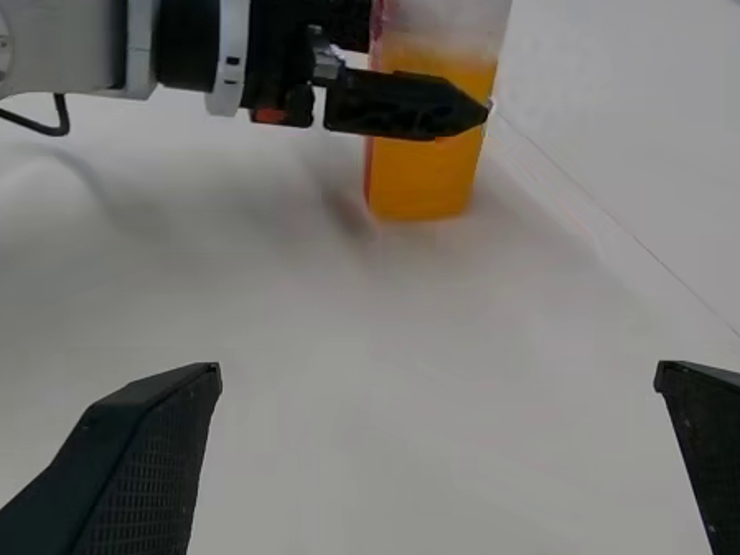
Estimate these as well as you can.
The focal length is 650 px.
In this picture, how far from the camera is pixel x=426, y=142 in inches? Answer in JSON. Answer: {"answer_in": 12.4}
Depth difference? pixel x=38, y=149 vs. pixel x=155, y=234. Use inches. Answer in JSON. Answer: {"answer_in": 2.0}
More than 21 inches between the camera and pixel x=71, y=33? Answer in JSON. Answer: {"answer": false}
Between pixel x=539, y=231 and pixel x=304, y=491, which is further from where the shot was taken? Answer in JSON. Answer: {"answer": "pixel x=539, y=231"}
What distance is there between pixel x=539, y=231 and pixel x=304, y=491 in inches? Answer in JSON. Answer: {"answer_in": 7.8}
Estimate how far from the lens pixel x=167, y=537 is. Use inches. Answer in JSON. Answer: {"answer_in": 3.0}
